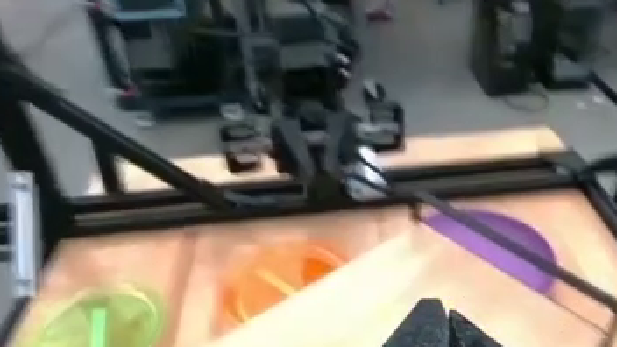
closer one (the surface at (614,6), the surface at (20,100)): the surface at (20,100)
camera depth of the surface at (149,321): 64.5 centimeters
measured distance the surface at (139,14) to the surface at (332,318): 245.4 centimeters
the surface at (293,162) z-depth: 54.1 centimeters
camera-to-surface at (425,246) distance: 47.9 centimeters
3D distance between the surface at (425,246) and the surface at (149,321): 33.7 centimeters
